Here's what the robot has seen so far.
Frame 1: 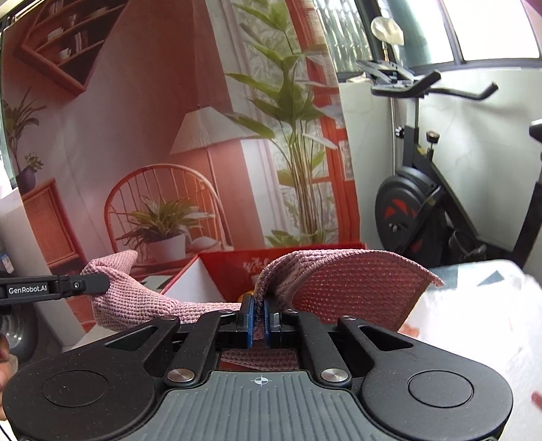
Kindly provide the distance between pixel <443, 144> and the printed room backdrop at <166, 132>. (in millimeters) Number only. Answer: 1174
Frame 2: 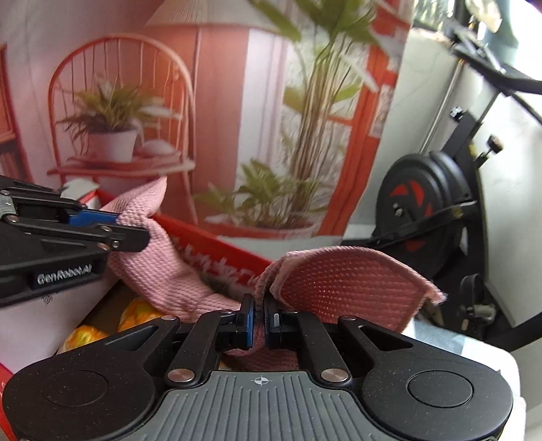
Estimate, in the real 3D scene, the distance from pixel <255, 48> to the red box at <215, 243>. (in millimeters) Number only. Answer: 479
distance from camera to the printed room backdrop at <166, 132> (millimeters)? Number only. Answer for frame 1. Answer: 736
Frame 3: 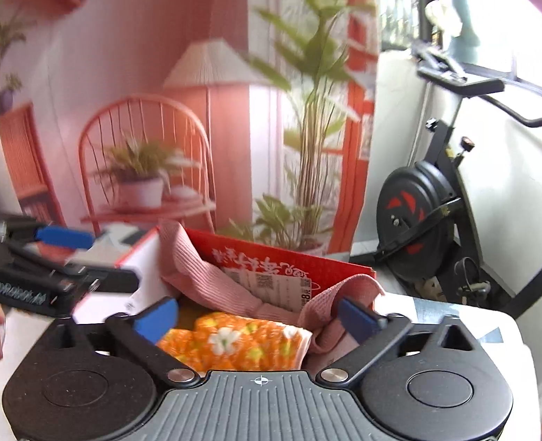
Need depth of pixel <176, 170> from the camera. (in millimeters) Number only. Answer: 704
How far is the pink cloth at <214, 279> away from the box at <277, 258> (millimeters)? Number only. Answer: 92
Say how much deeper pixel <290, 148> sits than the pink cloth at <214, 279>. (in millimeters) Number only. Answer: 391
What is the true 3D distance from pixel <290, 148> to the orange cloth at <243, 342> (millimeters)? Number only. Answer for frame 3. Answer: 589
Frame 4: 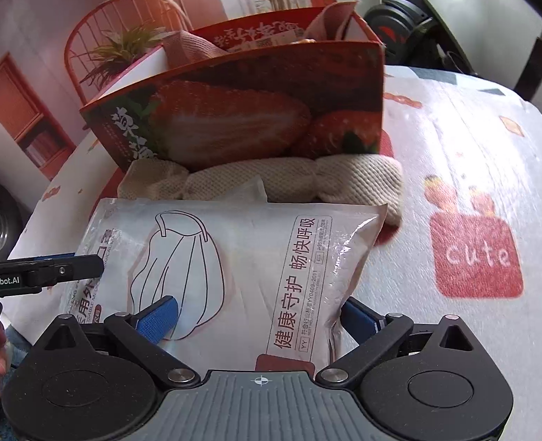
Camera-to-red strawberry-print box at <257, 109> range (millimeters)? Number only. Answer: 202
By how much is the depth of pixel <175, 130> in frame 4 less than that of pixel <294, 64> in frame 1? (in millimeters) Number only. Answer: 537
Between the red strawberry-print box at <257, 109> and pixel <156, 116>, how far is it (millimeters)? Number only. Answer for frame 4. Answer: 99
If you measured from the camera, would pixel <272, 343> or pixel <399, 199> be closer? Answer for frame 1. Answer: pixel <272, 343>
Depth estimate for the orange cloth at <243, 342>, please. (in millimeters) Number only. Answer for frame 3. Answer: 255
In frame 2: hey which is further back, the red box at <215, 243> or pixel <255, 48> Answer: pixel <255, 48>
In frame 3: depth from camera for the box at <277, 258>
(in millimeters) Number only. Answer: 322
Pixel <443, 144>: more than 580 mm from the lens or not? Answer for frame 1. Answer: Yes.
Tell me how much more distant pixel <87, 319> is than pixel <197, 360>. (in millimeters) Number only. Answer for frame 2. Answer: 178
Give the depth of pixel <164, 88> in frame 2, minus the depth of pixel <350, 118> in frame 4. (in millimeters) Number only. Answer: 314
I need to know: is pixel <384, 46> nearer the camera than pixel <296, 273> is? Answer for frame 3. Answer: No.
